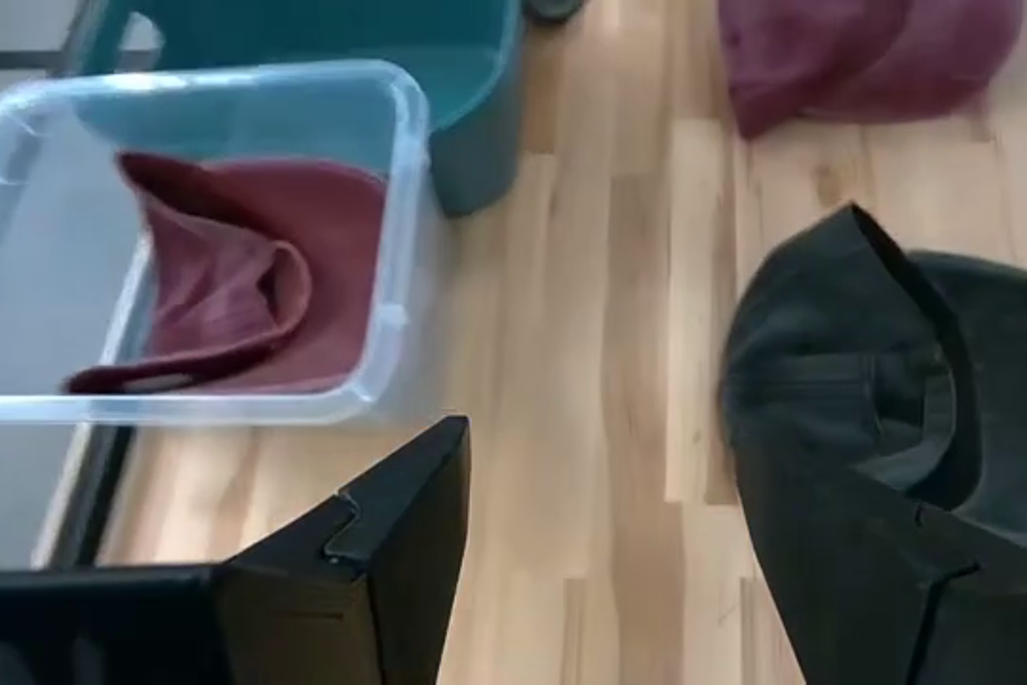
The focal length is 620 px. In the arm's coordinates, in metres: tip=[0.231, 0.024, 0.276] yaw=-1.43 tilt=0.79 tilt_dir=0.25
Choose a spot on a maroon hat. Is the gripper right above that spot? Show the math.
Maroon hat: pixel (849, 59)
Where the gripper would land: (642, 579)
Gap right in the image: about 0.159 m
Gap up in the image: about 0.321 m
Image right, in the arm's axes = (cos(yaw), sin(yaw)) = (cos(-1.43), sin(-1.43)) = (0.140, -0.990)
Image up, in the arm's axes = (-sin(yaw), cos(yaw)) = (0.990, 0.140)
Move = gap right * image right + gap up * image up = 0.159 * (0.140, -0.990) + 0.321 * (0.990, 0.140) = (0.340, -0.112) m
Goal = tip + move = (0.231, 0.024) + (0.340, -0.112) = (0.571, -0.088) m
Distance to move = sqrt(0.340^2 + (-0.112)^2) = 0.358 m
Lined up (within 0.02 m)? 0.358 >= 0.02, so no
